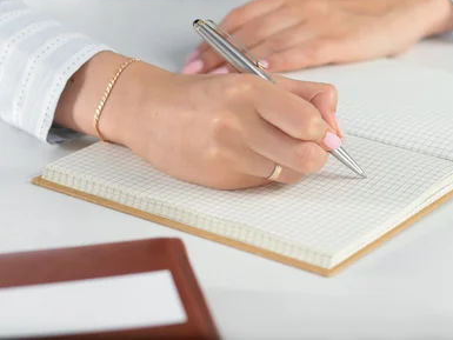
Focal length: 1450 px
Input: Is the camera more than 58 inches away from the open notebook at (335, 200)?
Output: nope
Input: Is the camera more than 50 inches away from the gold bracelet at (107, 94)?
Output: nope
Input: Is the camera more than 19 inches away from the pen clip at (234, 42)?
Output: yep
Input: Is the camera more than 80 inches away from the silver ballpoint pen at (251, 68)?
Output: nope
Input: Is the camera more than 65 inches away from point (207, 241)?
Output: nope
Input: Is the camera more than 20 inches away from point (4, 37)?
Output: yep
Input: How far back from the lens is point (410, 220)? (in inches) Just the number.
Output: 29.2
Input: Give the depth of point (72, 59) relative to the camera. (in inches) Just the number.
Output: 32.8
